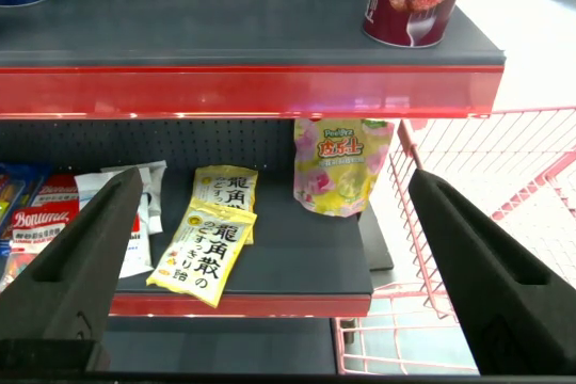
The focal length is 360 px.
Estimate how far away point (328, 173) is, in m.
0.647
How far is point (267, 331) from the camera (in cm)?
92.8
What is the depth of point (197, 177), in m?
0.742
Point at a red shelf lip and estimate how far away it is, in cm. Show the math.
Location: (240, 91)
Endpoints: (205, 66), (205, 117)
Span in pixels = 117 − 66 = 51 px
True span ≈ 3.9 cm
Distance = focal length × true span / span in pixels = 360 × 3.9 / 51 = 27.5 cm
